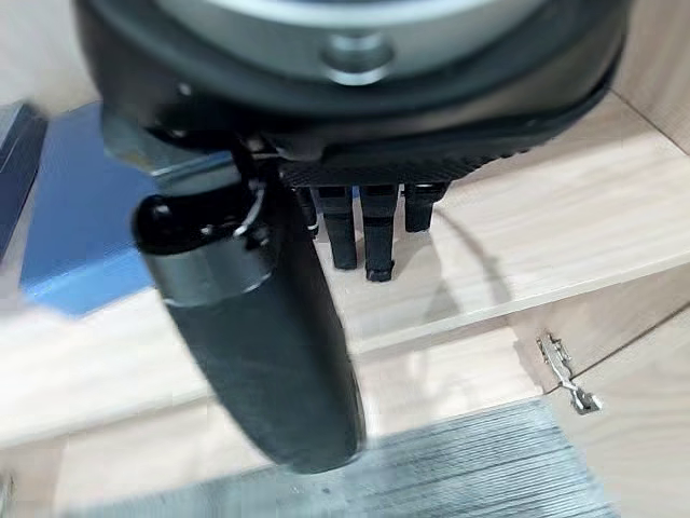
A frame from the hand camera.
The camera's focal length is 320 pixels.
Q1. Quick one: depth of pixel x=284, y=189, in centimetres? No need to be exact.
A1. 7 centimetres.

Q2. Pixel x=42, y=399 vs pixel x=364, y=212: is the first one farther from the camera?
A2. Yes.

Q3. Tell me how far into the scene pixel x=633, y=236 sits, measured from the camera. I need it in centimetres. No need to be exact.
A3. 18 centimetres.

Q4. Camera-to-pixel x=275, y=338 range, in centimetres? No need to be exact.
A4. 7 centimetres.

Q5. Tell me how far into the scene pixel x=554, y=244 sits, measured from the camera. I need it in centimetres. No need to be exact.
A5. 18 centimetres.

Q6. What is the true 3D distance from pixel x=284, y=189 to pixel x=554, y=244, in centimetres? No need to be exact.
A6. 17 centimetres.

